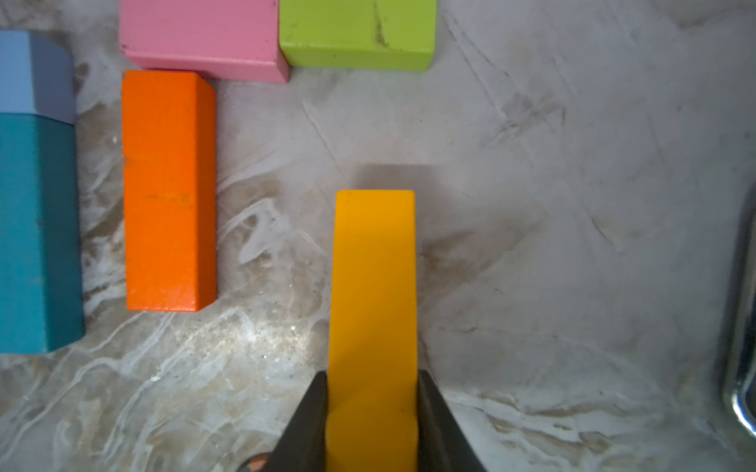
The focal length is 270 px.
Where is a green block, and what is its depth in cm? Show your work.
Pixel: (332, 33)
Edge pixels: (279, 35), (434, 35)
Size in pixels = 434 - 279 = 155 px
Real size ≈ 6.0 cm
Depth = focal length * real size / size in pixels = 270 * 6.0 / 155 = 10.5 cm
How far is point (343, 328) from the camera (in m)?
0.089
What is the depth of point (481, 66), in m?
0.117
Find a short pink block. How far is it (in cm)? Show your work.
Pixel: (216, 38)
Edge pixels: (120, 41), (278, 41)
Size in pixels = 278 - 120 = 158 px
Real size ≈ 6.0 cm
Depth = focal length * real size / size in pixels = 270 * 6.0 / 158 = 10.3 cm
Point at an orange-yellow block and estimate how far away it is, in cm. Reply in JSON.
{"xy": [169, 100], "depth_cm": 10.3}
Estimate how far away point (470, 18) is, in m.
0.116
